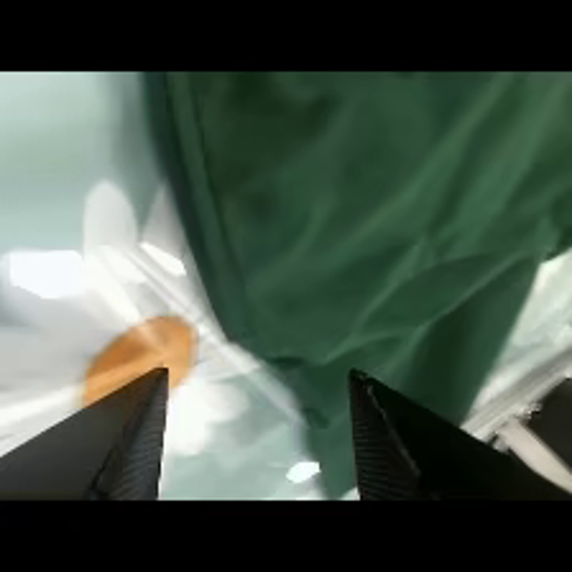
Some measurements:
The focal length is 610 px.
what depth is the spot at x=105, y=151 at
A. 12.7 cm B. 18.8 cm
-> A
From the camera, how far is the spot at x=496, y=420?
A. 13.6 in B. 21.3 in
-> B
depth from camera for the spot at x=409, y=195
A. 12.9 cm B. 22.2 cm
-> B
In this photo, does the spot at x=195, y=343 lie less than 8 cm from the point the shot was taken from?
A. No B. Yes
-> A
